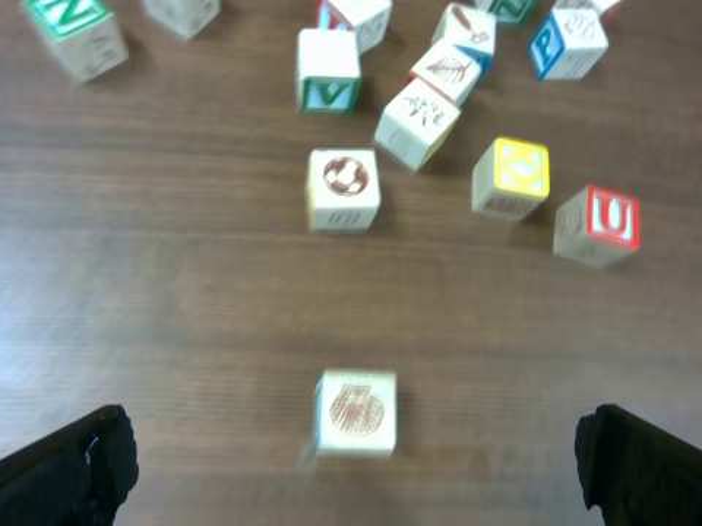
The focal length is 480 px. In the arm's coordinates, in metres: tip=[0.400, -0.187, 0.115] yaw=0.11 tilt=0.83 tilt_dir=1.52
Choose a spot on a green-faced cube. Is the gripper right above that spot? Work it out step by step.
Green-faced cube: pixel (328, 57)
Spot straight below the gripper: (316, 437)
Error right in the picture ≈ -0.002 m
Error up in the picture ≈ 0.182 m
Picture right, in the arm's axes = (cos(yaw), sin(yaw)) = (cos(0.11), sin(0.11)) = (0.994, 0.110)
Picture up, in the arm's axes = (-sin(yaw), cos(yaw)) = (-0.110, 0.994)
Move = error right · picture right + error up · picture up = -0.002 · (0.994, 0.110) + 0.182 · (-0.110, 0.994) = (-0.022, 0.181) m
Goal = tip + move = (0.400, -0.187) + (-0.022, 0.181) = (0.378, -0.006) m
Distance to move = √((-0.022)² + 0.181²) = 0.182 m
Lined up (within 0.02 m)? 0.182 ≥ 0.02, so no
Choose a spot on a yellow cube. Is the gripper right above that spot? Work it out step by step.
Yellow cube: pixel (511, 170)
Spot straight below the gripper: (316, 437)
Error right in the picture ≈ 0.091 m
Error up in the picture ≈ 0.127 m
Picture right, in the arm's axes = (cos(yaw), sin(yaw)) = (cos(0.11), sin(0.11)) = (0.994, 0.110)
Picture up, in the arm's axes = (-sin(yaw), cos(yaw)) = (-0.110, 0.994)
Move = error right · picture right + error up · picture up = 0.091 · (0.994, 0.110) + 0.127 · (-0.110, 0.994) = (0.076, 0.136) m
Goal = tip + move = (0.400, -0.187) + (0.076, 0.136) = (0.476, -0.051) m
Distance to move = √(0.076² + 0.136²) = 0.156 m
Lined up (within 0.02 m)? 0.156 ≥ 0.02, so no
